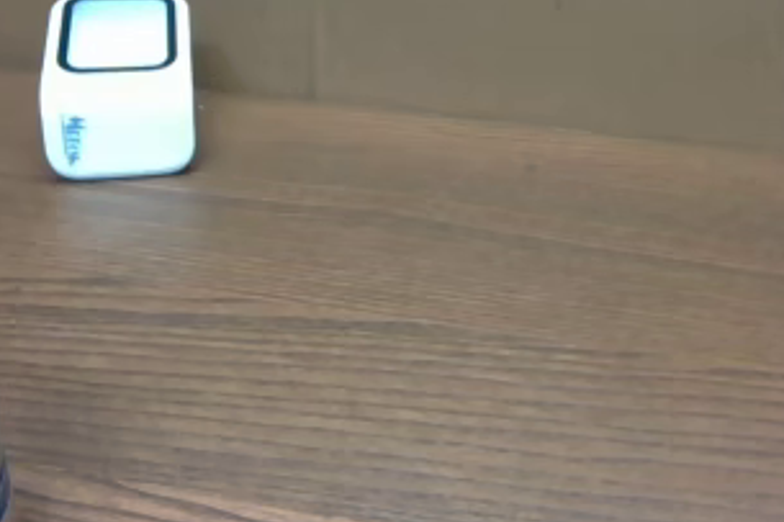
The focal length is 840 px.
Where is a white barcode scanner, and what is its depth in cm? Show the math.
Pixel: (114, 83)
Opposite edges: (42, 83), (191, 83)
Apparent size = 191 - 42 = 149 px
Real size ~ 8.8 cm
Depth = focal length * real size / apparent size = 840 * 8.8 / 149 = 49.6 cm
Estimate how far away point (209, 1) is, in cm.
63.5
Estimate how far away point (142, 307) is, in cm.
40.9
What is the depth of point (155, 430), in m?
0.337
